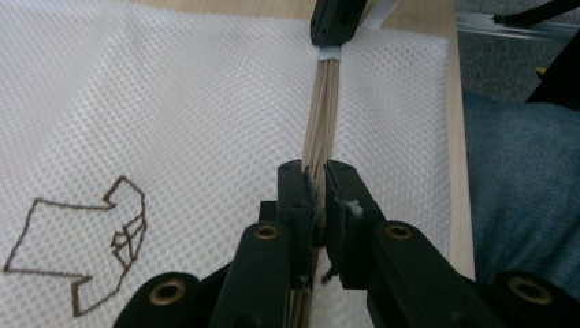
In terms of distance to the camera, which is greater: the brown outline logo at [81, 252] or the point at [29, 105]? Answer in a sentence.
The point at [29, 105] is farther.
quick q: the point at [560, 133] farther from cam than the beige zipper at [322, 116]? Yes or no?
yes
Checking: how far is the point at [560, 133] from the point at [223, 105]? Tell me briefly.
About 21.5 cm, straight-line.
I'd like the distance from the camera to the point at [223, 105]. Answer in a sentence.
I'd estimate 16.6 cm.
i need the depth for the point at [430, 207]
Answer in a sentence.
The depth is 14.1 cm.
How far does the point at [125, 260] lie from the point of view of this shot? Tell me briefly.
13.4 cm or so.
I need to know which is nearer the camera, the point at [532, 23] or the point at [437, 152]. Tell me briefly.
Going with the point at [437, 152].
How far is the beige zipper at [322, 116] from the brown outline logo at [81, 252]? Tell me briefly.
Looks like 13.5 cm.
